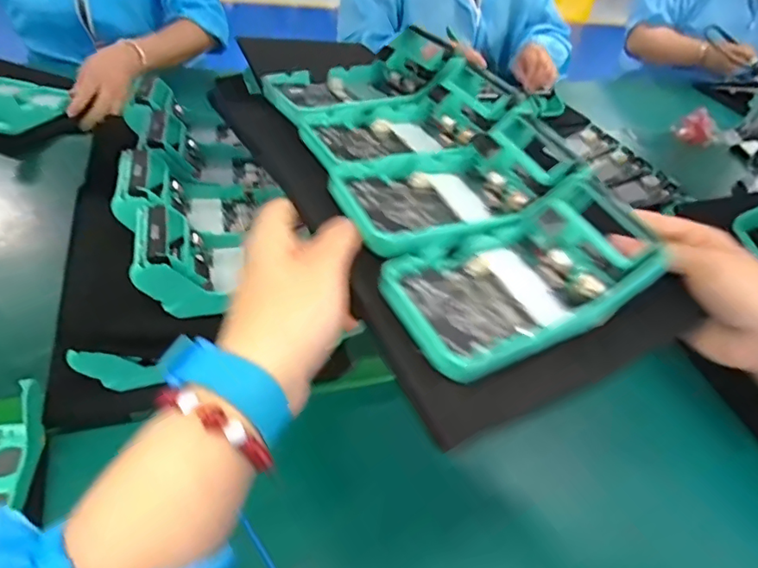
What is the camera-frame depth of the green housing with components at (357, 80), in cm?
45.5
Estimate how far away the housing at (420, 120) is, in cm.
40.8
